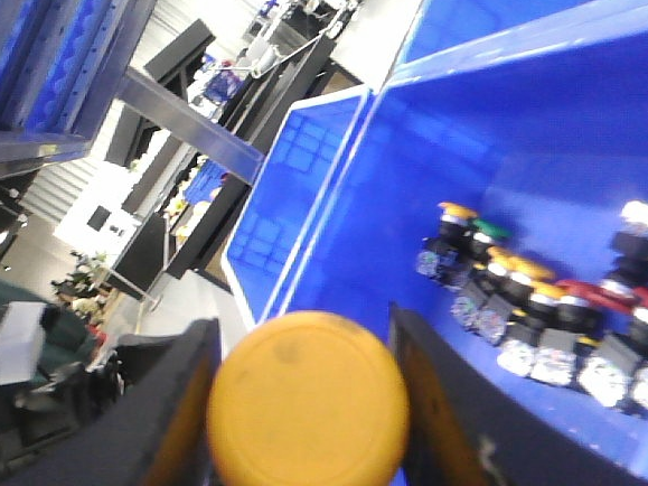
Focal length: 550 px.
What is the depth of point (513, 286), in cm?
46.9
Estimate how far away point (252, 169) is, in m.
1.059
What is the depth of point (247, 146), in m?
1.050
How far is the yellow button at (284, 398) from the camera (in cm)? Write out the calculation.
True size ≈ 3.5 cm
Endpoints: (209, 398), (406, 398)
Size in pixels = 406 − 209 = 197 px
Distance from the camera = focal length × true size ÷ size in pixels = 550 × 3.5 ÷ 197 = 9.8 cm
